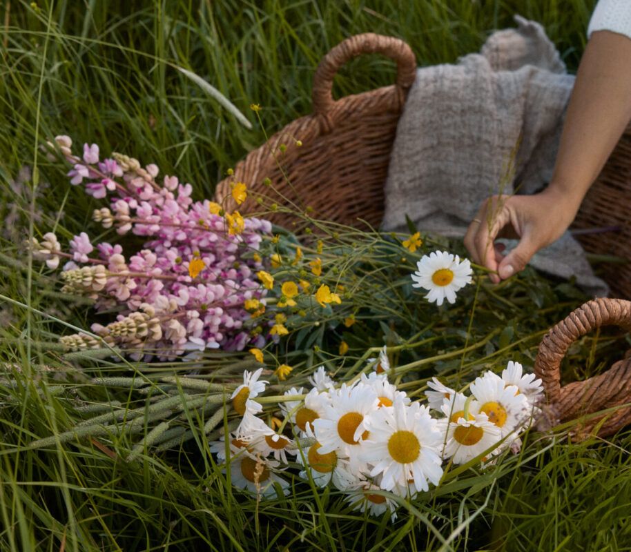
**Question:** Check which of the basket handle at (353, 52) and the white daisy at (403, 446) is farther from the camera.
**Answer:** basket handle

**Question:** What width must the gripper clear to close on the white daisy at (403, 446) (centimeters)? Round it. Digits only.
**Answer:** 6

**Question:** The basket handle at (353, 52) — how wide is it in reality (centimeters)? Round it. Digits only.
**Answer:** 12

